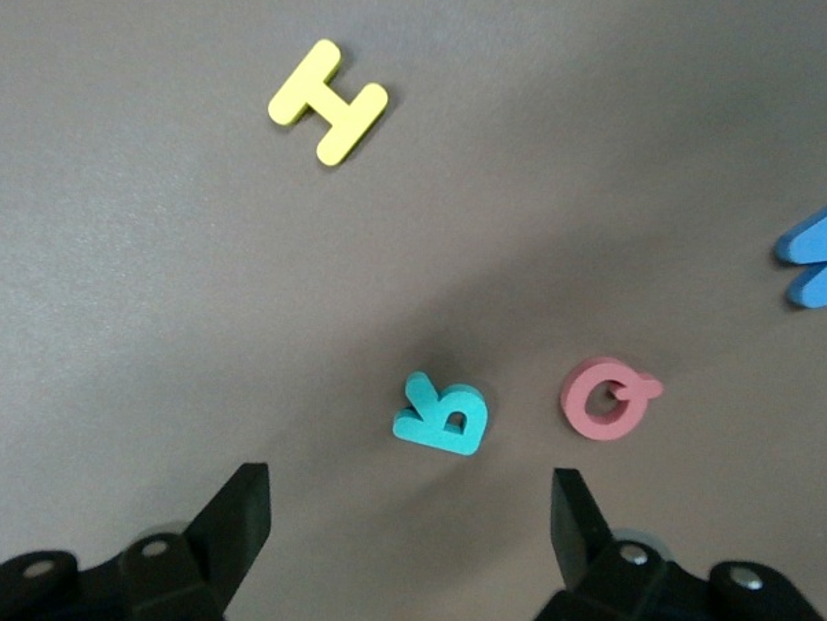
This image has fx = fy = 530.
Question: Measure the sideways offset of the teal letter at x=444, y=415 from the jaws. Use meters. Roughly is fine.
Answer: 0.01 meters to the right, approximately.

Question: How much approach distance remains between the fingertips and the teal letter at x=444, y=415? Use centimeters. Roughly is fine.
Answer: I'd say 4 centimeters.

